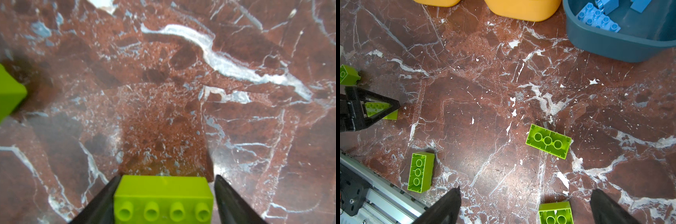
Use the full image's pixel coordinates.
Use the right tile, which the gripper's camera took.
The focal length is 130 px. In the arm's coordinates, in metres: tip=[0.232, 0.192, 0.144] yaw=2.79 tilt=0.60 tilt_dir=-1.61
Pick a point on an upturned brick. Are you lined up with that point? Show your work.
Upturned brick: pixel (556, 218)
Spot straight below the gripper: (539, 159)
Error right in the image ≈ 0.026 m
Error up in the image ≈ -0.077 m
Image right, in the arm's axes = (cos(yaw), sin(yaw)) = (cos(2.79), sin(2.79)) = (-0.939, 0.344)
Image up, in the arm's axes = (-sin(yaw), cos(yaw)) = (-0.344, -0.939)
Move = error right · image right + error up · image up = 0.026 · (-0.939, 0.344) + (-0.077) · (-0.344, -0.939) = (0.002, 0.081) m
Goal = tip + move = (0.232, 0.192) + (0.002, 0.081) = (0.234, 0.273) m
Distance to move = √(0.002² + 0.081²) = 0.081 m
Lined up (within 0.02 m)? 0.081 ≥ 0.02, so no
